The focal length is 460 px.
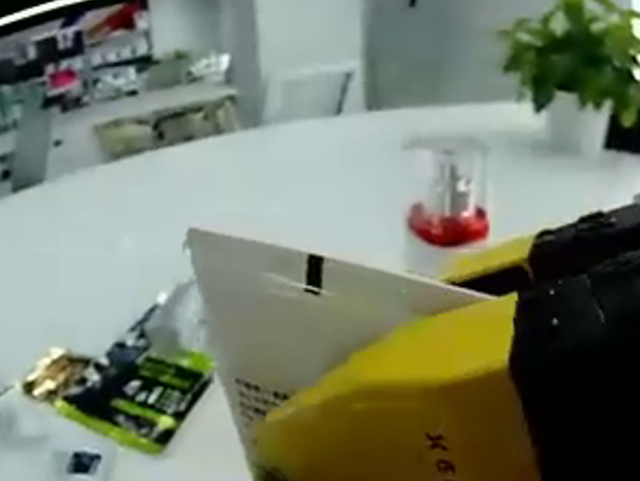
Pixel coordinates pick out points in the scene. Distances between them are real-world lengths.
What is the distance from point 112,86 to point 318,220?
4.862 m

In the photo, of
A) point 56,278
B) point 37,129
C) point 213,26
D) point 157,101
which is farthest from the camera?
point 213,26

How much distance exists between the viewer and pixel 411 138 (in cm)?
94.4

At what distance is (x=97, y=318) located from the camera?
40.4 cm

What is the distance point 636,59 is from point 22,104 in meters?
5.483

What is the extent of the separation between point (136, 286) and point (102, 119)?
2.100 metres

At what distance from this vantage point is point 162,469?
242 mm

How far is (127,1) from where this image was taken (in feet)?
14.989

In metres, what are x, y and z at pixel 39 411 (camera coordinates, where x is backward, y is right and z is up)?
(-0.287, -0.220, -0.125)

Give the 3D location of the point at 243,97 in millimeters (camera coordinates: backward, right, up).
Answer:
(-2900, -502, 955)

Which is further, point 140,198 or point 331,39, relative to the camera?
point 331,39

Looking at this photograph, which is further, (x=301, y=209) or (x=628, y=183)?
(x=628, y=183)

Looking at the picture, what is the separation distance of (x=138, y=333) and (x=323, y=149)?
614 mm

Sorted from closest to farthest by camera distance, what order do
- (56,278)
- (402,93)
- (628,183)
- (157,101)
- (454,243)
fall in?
(454,243) → (56,278) → (628,183) → (157,101) → (402,93)

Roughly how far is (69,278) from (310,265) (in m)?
0.515

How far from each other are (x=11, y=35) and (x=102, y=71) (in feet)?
4.420

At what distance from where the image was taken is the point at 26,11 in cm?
405.9

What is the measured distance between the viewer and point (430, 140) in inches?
36.65

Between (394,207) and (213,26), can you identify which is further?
(213,26)

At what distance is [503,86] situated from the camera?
244.3 centimetres

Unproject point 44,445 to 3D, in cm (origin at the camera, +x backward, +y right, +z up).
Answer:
(-25.6, -19.9, -13.9)

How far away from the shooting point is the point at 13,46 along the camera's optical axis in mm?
4078

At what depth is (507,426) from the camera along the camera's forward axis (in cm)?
3.6
